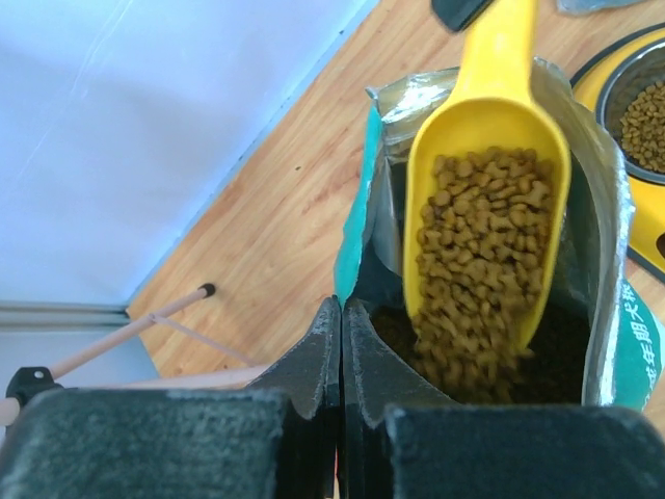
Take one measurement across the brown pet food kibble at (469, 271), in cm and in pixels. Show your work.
Real size ~ 4.2 cm
Edge pixels: (419, 265), (539, 280)
Size in the image = sqrt((539 - 419)**2 + (280 - 265)**2) = 121 px
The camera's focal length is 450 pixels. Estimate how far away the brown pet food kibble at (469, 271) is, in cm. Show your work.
Distance = focal length * real size / size in the image = 450 * 4.2 / 121 = 15.6 cm
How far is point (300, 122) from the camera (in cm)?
61.6
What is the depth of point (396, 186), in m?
0.18
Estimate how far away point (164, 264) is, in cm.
70.5
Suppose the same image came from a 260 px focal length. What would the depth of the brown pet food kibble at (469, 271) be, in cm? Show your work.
Distance = focal length * real size / size in the image = 260 * 4.2 / 121 = 9.0 cm
